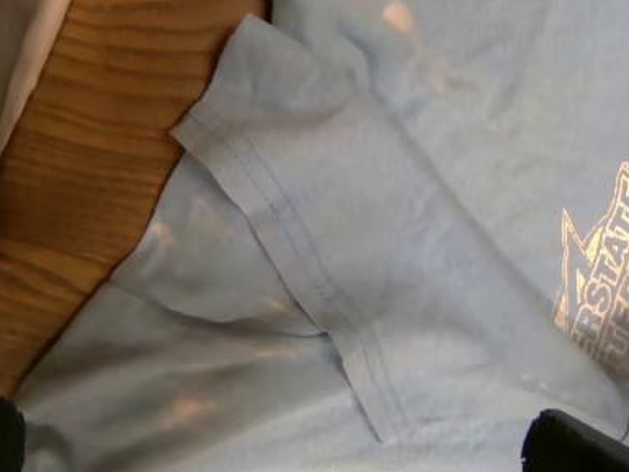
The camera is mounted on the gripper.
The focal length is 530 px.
Prompt: I need to know: is the spot at (87,347) over 10 centimeters from the camera? Yes or no?
Response: Yes

Prompt: the spot at (18,87) vs the spot at (312,97), which is further away
Response: Of the spot at (18,87) and the spot at (312,97), the more remote from the camera is the spot at (312,97).

Prompt: How much is the distance from the spot at (18,87) to the spot at (87,347)?
Response: distance from the spot at (18,87) to the spot at (87,347) is roughly 9.7 centimeters

Prompt: Determine the distance from the spot at (312,97) to the spot at (425,267).
Response: From the spot at (312,97) to the spot at (425,267) it is 8.2 centimeters.

Prompt: Estimate the distance that separates the spot at (252,80) and the spot at (66,211).
Response: As the crow flies, the spot at (252,80) to the spot at (66,211) is 8.4 centimeters.

